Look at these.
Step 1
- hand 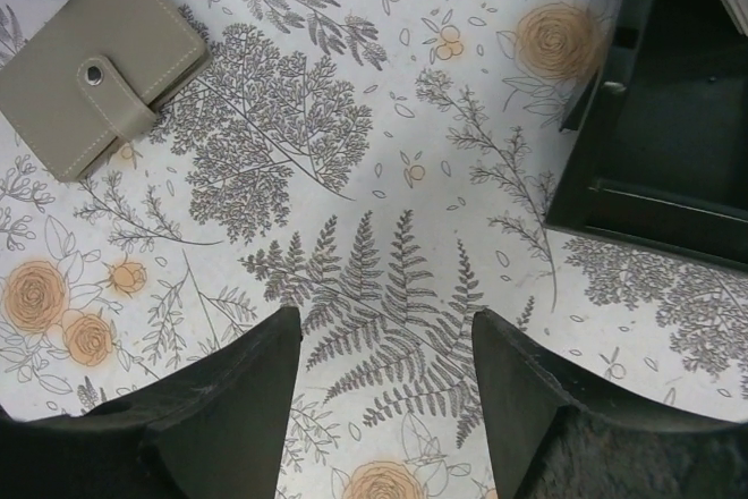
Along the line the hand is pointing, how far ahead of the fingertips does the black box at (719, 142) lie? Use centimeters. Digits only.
10.4

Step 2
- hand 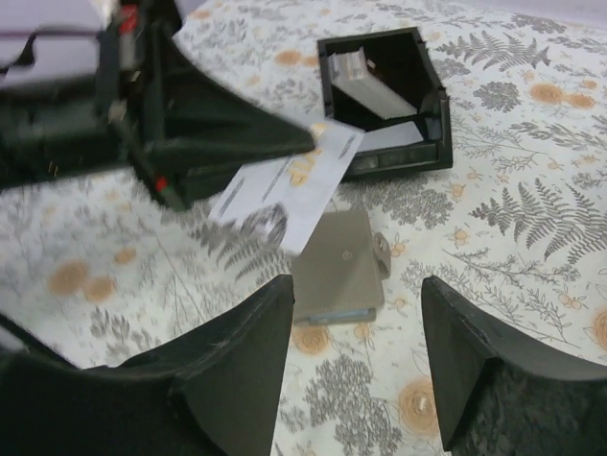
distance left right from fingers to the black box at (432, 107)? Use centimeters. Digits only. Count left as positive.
-7.8

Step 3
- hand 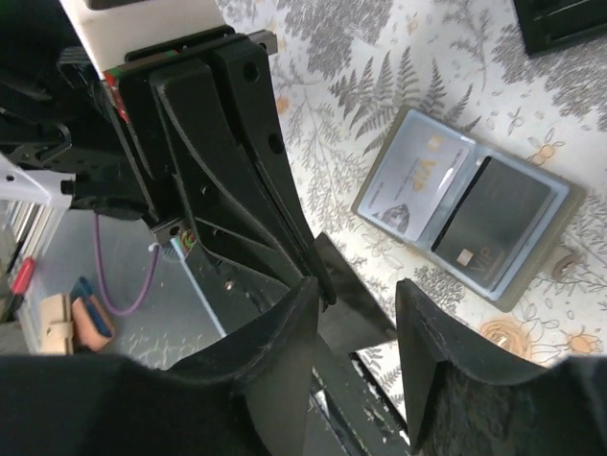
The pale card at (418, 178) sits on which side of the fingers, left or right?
right

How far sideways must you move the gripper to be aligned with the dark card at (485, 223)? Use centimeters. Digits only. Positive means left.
-9.5

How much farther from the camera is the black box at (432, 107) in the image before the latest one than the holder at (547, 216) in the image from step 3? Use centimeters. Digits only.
14.5

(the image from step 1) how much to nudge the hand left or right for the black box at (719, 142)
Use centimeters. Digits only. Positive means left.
-15.4

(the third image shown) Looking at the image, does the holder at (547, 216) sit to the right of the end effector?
yes

